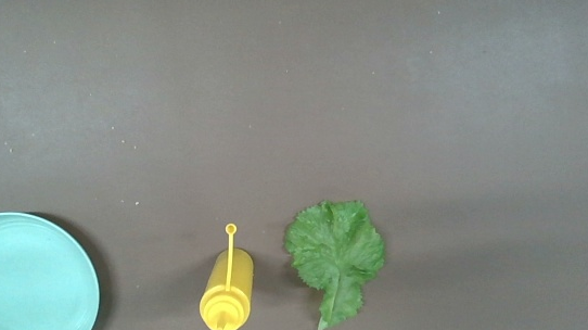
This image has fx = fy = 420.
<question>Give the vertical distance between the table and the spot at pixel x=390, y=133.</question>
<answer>It's 0 millimetres up.</answer>
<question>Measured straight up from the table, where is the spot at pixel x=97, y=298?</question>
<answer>It's 25 millimetres up.</answer>
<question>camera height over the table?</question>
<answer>The camera is at 516 millimetres.</answer>
